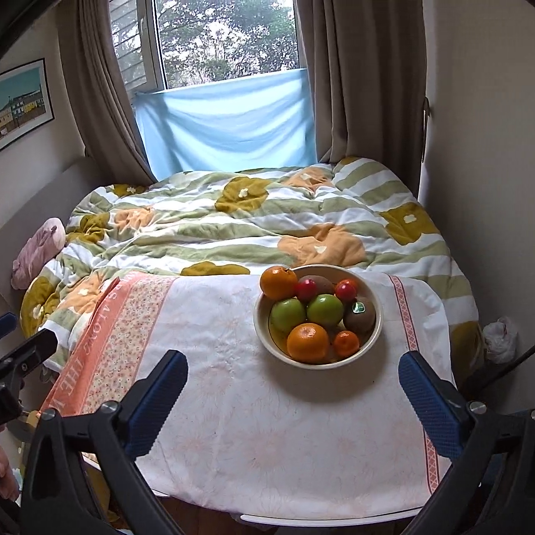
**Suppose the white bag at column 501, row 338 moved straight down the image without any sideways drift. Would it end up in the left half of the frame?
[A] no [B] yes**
[A] no

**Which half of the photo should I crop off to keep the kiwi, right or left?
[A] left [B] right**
[A] left

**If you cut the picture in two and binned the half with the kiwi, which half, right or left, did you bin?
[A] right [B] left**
[A] right

